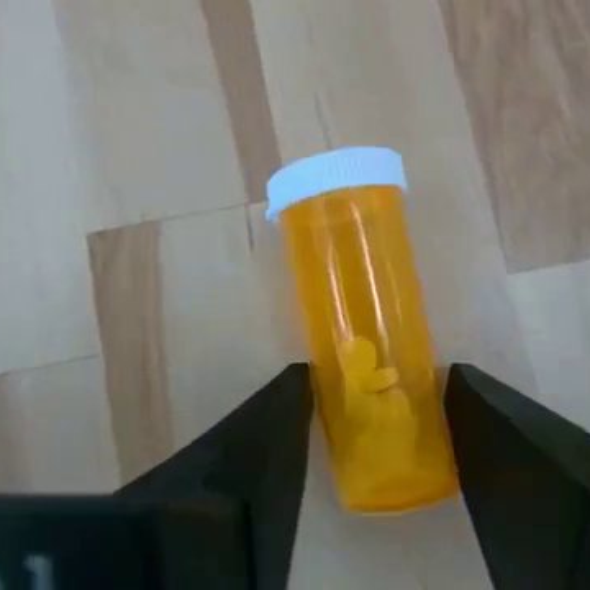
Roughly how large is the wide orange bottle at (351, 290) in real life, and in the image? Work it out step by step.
True size ≈ 6.2 cm
Edges: (328, 152), (389, 512)
Apparent size = √((389 − 328)² + (512 − 152)²) = 365 px
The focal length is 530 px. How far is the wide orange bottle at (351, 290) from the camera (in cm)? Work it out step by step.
Distance = focal length × true size ÷ apparent size = 530 × 6.2 ÷ 365 = 9.0 cm
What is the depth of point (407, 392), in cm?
9.0
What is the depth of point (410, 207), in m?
0.100
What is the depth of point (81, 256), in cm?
9.7
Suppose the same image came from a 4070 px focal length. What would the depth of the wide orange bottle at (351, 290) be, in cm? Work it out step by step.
Distance = focal length × true size ÷ apparent size = 4070 × 6.2 ÷ 365 = 69.1 cm
